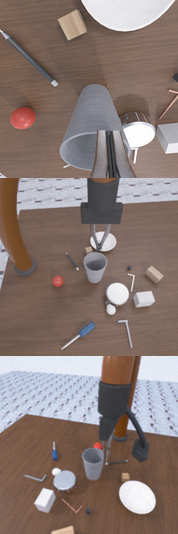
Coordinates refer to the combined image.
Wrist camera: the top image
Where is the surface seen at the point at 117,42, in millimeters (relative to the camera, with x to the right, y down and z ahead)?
(44, -71, 174)

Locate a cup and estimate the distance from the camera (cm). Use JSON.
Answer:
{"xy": [88, 121], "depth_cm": 12.6}

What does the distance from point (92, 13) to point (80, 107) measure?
0.117 m

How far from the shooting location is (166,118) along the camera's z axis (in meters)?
0.254

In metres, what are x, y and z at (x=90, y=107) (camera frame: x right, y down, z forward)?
(0.002, 0.024, 0.150)

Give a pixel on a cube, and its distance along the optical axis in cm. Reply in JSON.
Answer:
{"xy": [72, 25], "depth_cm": 14.2}

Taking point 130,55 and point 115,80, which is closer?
point 130,55

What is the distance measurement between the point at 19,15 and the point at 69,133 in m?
0.169

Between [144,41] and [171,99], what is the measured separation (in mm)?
136

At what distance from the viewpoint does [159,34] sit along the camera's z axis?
164 millimetres

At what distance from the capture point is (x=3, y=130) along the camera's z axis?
298 millimetres

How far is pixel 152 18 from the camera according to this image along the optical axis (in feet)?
0.444

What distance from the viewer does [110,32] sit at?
0.548 ft

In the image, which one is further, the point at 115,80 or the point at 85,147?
the point at 115,80

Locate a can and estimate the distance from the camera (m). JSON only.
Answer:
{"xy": [137, 128], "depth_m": 0.225}

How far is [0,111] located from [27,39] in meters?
0.179

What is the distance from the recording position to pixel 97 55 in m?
0.186

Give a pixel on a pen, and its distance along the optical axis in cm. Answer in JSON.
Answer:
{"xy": [29, 58], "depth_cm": 18.6}

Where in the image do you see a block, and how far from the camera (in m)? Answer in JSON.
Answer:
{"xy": [175, 138], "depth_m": 0.233}

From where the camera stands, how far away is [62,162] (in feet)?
1.235

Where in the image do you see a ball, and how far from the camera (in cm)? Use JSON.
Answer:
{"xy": [22, 118], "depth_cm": 22.1}

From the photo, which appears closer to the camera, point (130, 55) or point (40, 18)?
point (40, 18)

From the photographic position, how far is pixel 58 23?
165 mm
